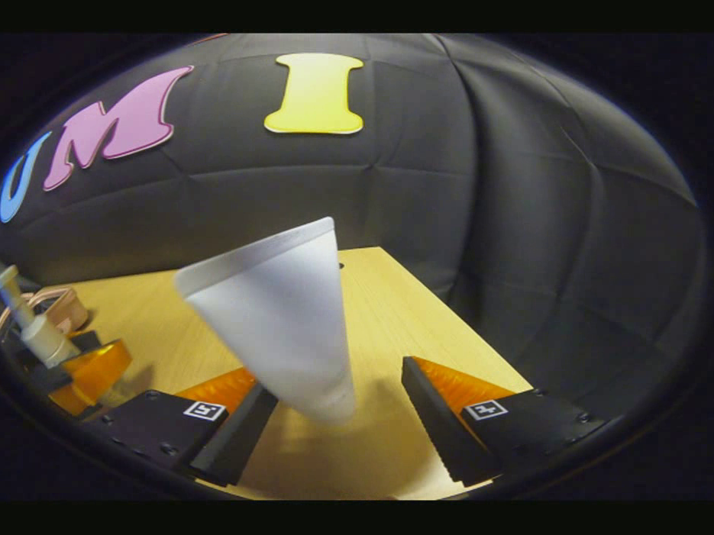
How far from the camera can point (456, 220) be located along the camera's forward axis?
1.675 feet

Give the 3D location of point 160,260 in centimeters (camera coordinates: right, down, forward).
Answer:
(-41.4, -2.9, 35.1)

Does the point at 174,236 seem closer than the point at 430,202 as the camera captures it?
Yes

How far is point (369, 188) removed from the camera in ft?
1.340

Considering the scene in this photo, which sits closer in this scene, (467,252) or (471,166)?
(471,166)

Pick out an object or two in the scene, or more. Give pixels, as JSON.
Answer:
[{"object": "white tube", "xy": [280, 320]}, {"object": "pump bottle", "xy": [31, 328]}]

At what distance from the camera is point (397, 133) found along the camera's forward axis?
1.160ft

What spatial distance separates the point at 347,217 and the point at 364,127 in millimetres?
207

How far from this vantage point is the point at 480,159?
43.7 cm

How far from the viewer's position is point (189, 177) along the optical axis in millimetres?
284

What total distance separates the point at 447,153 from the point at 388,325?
0.416 m

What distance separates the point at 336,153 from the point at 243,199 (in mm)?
183

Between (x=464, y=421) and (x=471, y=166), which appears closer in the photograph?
(x=464, y=421)

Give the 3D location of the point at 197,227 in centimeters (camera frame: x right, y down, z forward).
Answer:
(-29.4, -9.4, 34.7)

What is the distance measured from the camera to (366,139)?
1.143 ft

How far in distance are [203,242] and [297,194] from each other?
0.688 feet

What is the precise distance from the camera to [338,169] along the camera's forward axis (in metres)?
0.370

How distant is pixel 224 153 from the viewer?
0.286 meters
